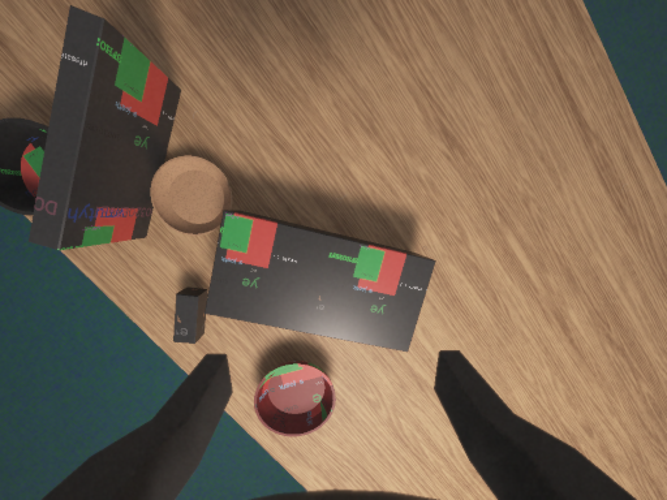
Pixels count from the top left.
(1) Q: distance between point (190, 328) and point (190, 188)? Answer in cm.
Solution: 13.8 centimeters
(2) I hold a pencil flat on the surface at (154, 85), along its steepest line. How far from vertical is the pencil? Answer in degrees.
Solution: 0 deg
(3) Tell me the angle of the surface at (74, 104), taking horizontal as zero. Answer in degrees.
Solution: 0 deg
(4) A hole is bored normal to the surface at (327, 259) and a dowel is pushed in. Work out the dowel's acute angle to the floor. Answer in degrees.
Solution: 90 deg
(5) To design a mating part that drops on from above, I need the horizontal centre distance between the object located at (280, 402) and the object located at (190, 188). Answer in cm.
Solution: 23.2 centimeters
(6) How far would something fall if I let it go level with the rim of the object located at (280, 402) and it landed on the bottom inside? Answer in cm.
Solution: 1.8 centimeters
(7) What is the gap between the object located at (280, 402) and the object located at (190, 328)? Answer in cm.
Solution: 7.6 centimeters
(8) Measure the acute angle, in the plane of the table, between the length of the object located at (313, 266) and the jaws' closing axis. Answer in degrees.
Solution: 14 deg
